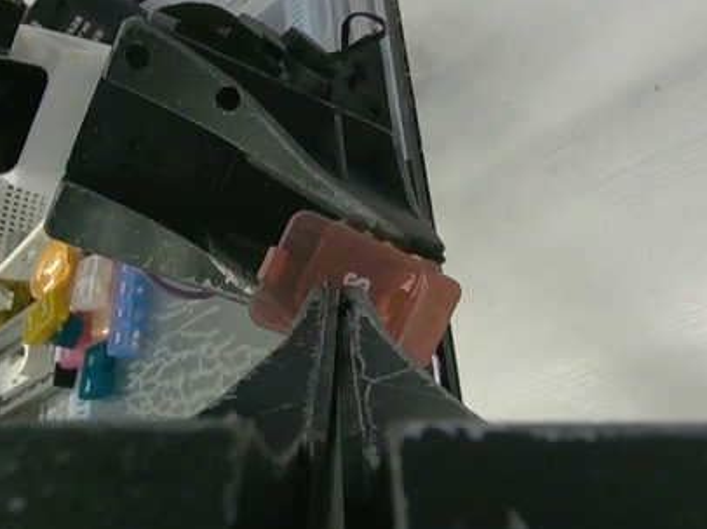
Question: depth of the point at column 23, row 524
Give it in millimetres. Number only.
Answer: 32

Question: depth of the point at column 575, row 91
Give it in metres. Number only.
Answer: 0.452

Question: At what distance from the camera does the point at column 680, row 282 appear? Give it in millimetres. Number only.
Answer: 372

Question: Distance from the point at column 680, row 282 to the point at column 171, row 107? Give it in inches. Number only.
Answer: 11.5

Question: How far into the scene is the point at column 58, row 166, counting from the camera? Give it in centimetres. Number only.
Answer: 23.4

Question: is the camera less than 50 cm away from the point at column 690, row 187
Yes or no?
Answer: yes

